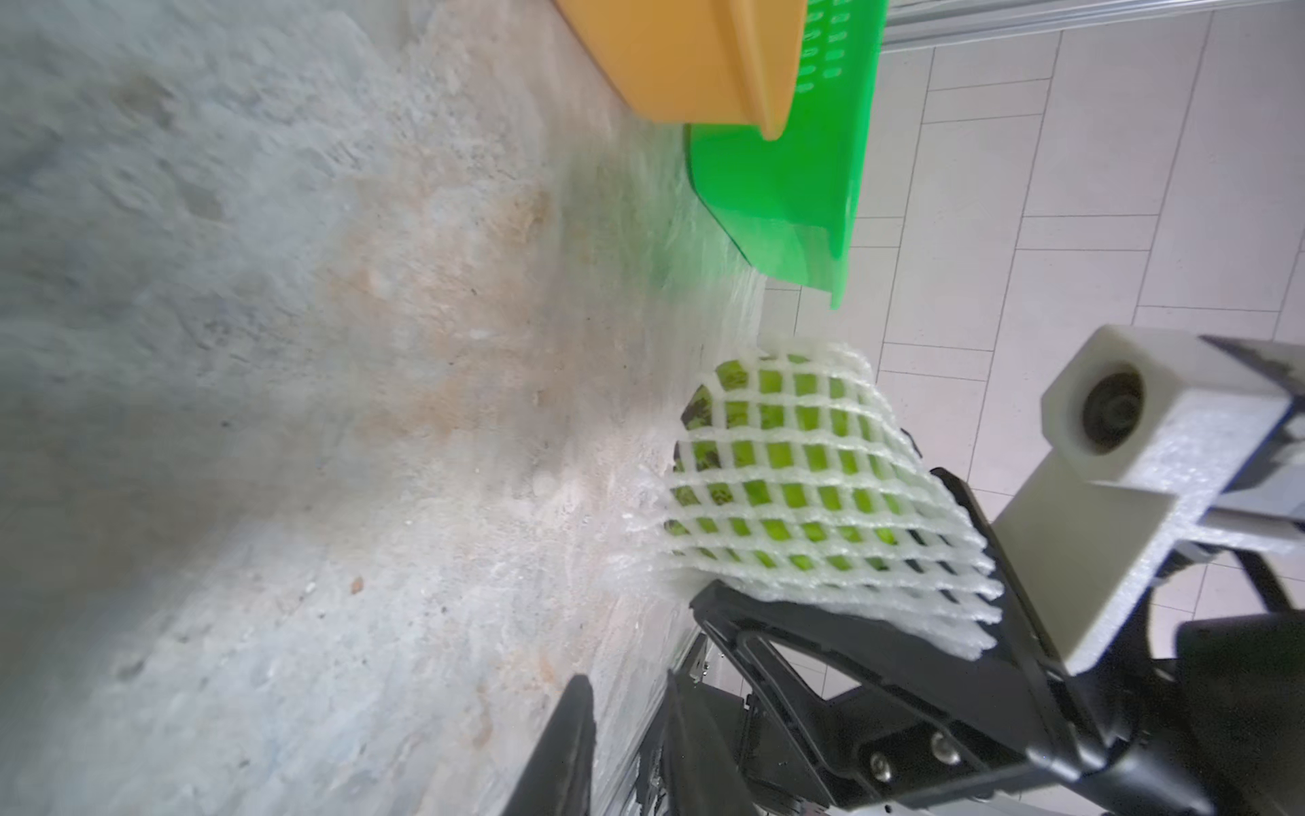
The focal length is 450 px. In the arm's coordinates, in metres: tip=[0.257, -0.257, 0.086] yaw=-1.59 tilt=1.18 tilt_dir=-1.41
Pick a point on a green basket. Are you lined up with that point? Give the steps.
Green basket: at (781, 191)
Spot straight below the gripper: (388, 600)
Gap right in the picture ≈ 0.214 m
Gap up in the picture ≈ 0.117 m
Picture right, in the arm's axes = (cos(yaw), sin(yaw)) = (cos(-1.59), sin(-1.59)) = (-0.019, -1.000)
Picture up, in the arm's axes = (-sin(yaw), cos(yaw)) = (1.000, -0.019)
Move = gap right · picture right + gap up · picture up = 0.214 · (-0.019, -1.000) + 0.117 · (1.000, -0.019) = (0.113, -0.216) m
Target = tip + move = (0.257, -0.257) + (0.113, -0.216) = (0.370, -0.473) m
Distance to move = √(0.113² + (-0.216)²) = 0.244 m
Lined up (within 0.02 m)? 0.244 ≥ 0.02, so no
